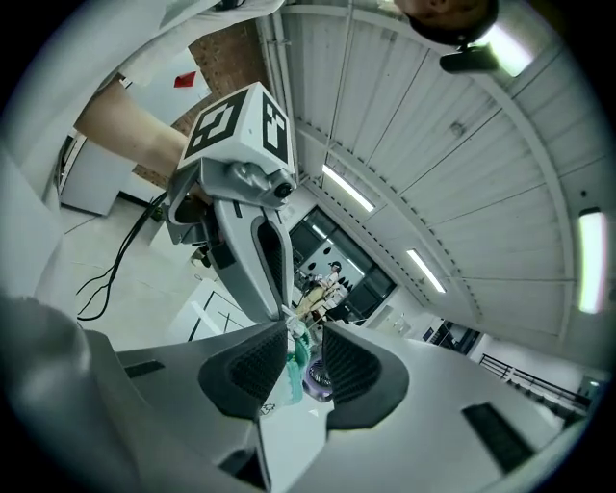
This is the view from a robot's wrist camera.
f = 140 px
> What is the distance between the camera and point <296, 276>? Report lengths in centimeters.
416.2
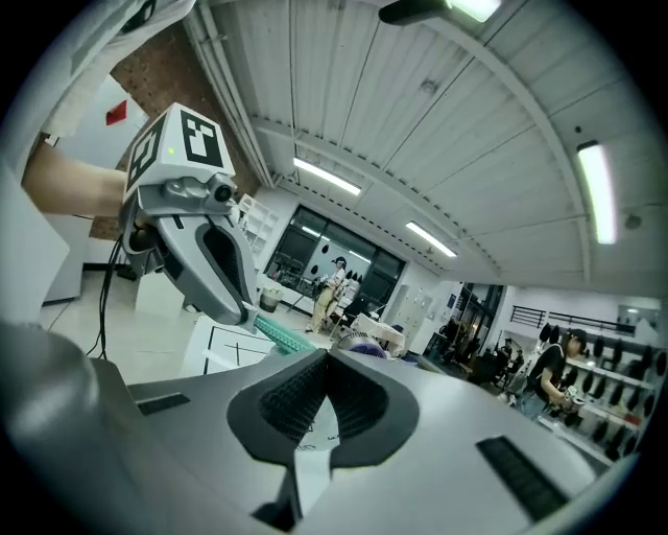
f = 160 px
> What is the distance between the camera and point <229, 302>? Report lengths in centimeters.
10.9
